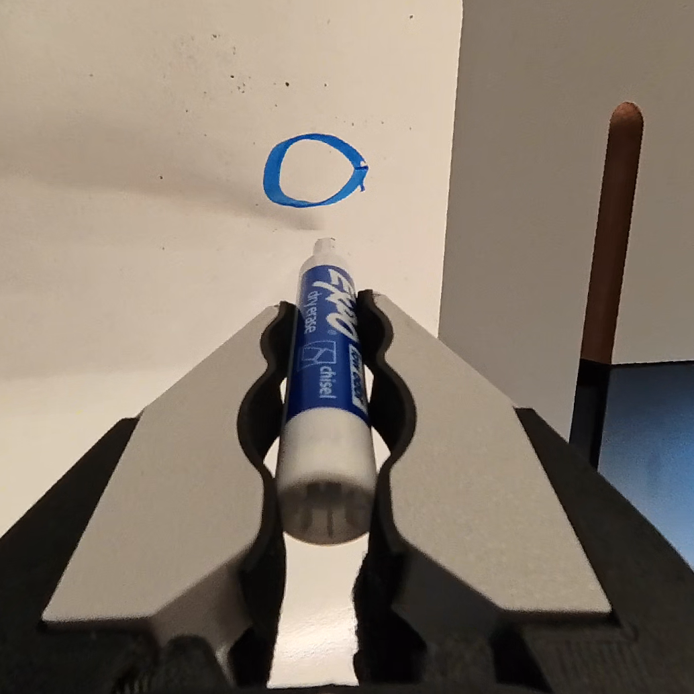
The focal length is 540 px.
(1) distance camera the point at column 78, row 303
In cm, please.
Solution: roughly 16.8 cm
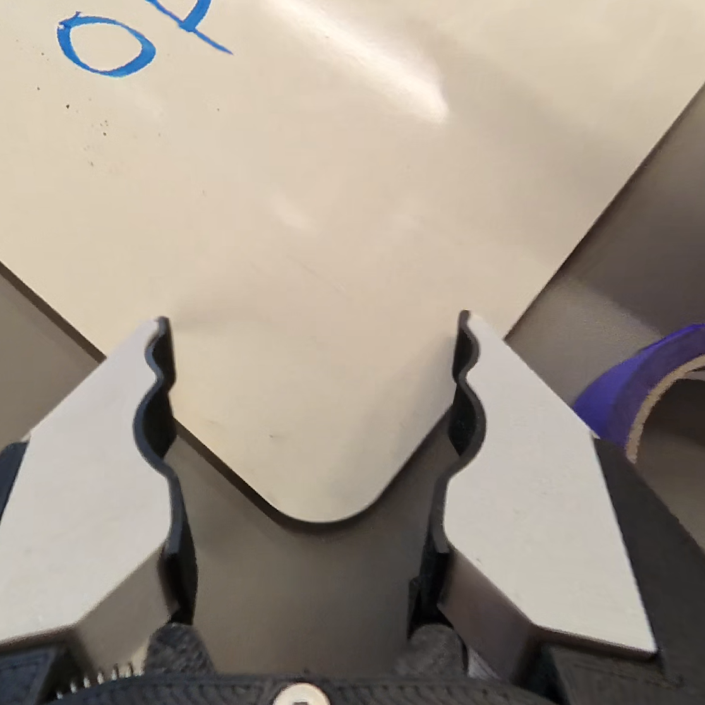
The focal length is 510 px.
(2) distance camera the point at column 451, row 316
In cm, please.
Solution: roughly 16.1 cm
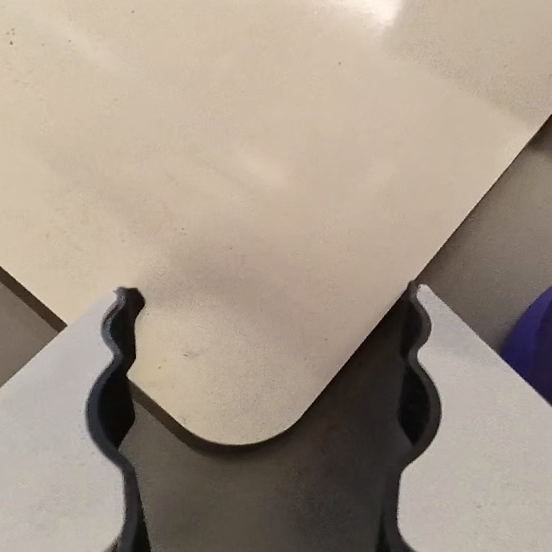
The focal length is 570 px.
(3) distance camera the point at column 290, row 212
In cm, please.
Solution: roughly 16.5 cm
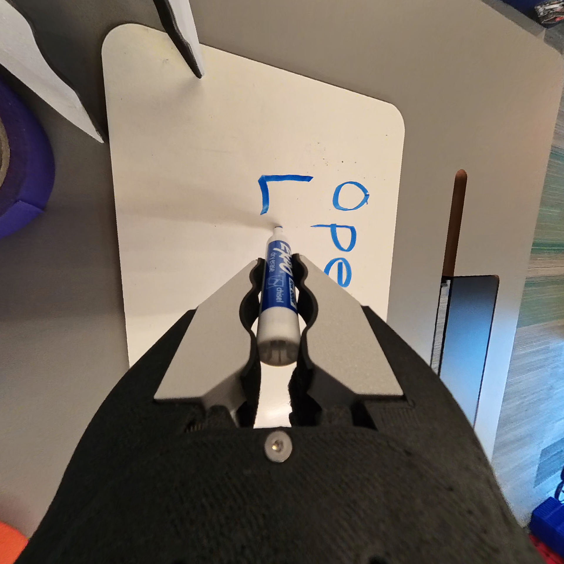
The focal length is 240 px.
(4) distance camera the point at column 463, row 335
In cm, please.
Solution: roughly 30.6 cm
